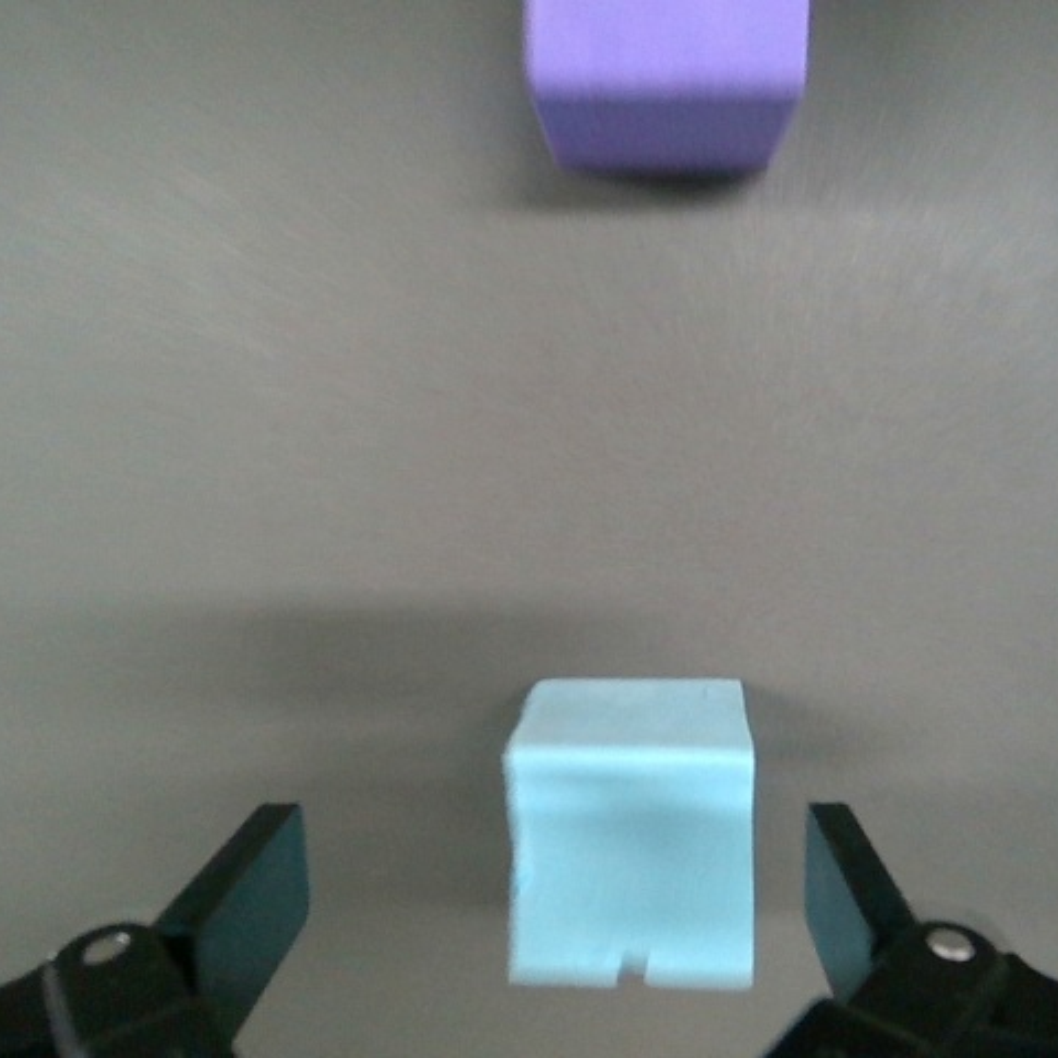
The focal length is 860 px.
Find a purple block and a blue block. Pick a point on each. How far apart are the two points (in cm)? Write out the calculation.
Purple block: pixel (662, 84), depth ≈ 20.3 cm
Blue block: pixel (629, 858), depth ≈ 19.9 cm
Offset across the image ≈ 18.4 cm
Depth offset = 20.3 - 19.9 = 0.4 cm
Distance = sqrt(offset across the image^2 + depth offset^2) = sqrt(18.4^2 + 0.4^2) = 18.4 cm
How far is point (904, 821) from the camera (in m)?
0.268
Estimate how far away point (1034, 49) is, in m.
0.240
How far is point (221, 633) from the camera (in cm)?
27.1
